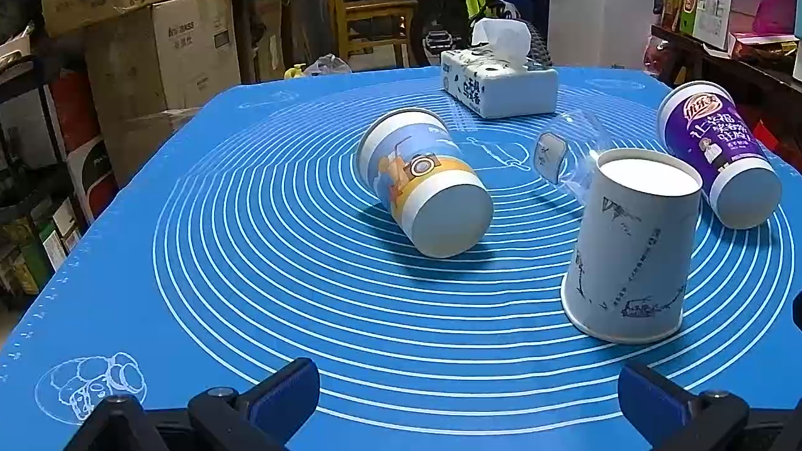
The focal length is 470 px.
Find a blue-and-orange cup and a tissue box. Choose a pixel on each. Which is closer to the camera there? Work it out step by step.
Blue-and-orange cup: pixel (423, 191), depth ≈ 24.4 cm
Tissue box: pixel (503, 83), depth ≈ 44.6 cm
Depths: 24.4 < 44.6
Answer: blue-and-orange cup
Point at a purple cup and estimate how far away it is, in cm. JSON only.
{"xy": [719, 155], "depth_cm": 29.1}
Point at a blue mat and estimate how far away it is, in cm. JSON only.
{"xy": [281, 281], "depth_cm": 25.1}
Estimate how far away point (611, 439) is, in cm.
17.1
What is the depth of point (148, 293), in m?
0.236
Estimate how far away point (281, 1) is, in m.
1.487
